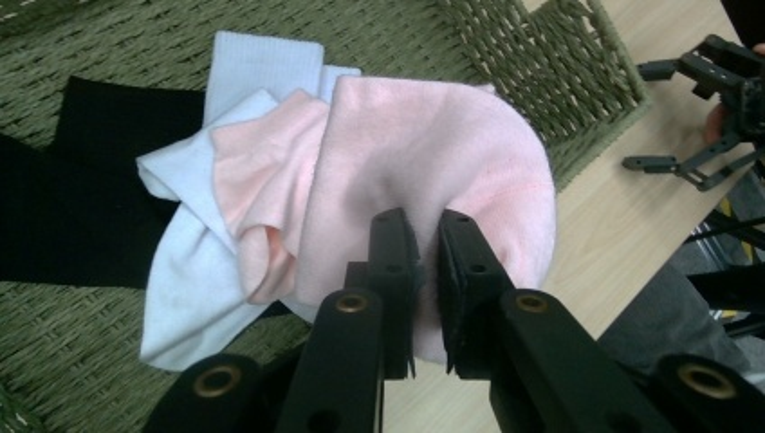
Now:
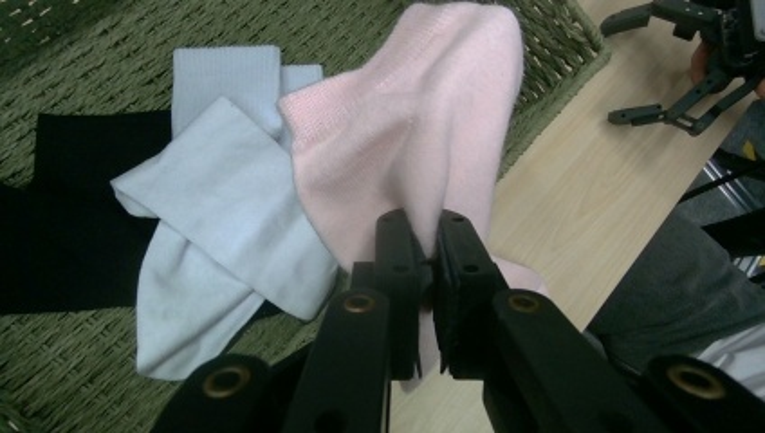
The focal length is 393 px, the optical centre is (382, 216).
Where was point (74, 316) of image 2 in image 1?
[75, 291]
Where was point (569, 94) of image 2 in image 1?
[609, 139]
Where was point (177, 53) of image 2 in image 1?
[220, 35]
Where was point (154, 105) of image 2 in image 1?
[187, 84]
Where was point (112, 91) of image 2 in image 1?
[147, 63]
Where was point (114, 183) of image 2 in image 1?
[141, 160]
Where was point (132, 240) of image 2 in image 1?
[150, 221]
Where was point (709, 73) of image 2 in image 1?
[724, 134]
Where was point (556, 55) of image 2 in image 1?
[595, 97]
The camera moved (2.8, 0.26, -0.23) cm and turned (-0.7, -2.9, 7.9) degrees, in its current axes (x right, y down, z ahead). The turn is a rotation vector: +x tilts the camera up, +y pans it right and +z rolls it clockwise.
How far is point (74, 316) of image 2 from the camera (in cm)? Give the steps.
Same point in image 1: (75, 291)
Lens distortion: small
With the camera's turn undone = (75, 291) rotated by (0.7, 2.9, -7.9) degrees = (119, 322)
Shift in x = 119 − 74 = 45 px
Pixels from centre = 119 − 382 = -263 px
Depth = (focal length × move right − pixels from centre × move ahead) ÷ shift = (393 × 2.8 − (-263) × (-0.23)) ÷ 45 = (1100.4 − 60.49) ÷ 45 = 1039.91 ÷ 45 = 23.1 cm
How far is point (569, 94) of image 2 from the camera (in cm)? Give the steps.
Same point in image 1: (609, 139)
Lens distortion: small
With the camera's turn undone = (609, 139) rotated by (0.7, 2.9, -7.9) degrees = (623, 99)
Shift in x = 623 − 569 = 54 px
Pixels from centre = 623 − 382 = 241 px
Depth = (focal length × move right − pixels from centre × move ahead) ÷ shift = (393 × 2.8 − 241 × (-0.23)) ÷ 54 = (1100.4 − (-55.43)) ÷ 54 = 1155.83 ÷ 54 = 21.4 cm
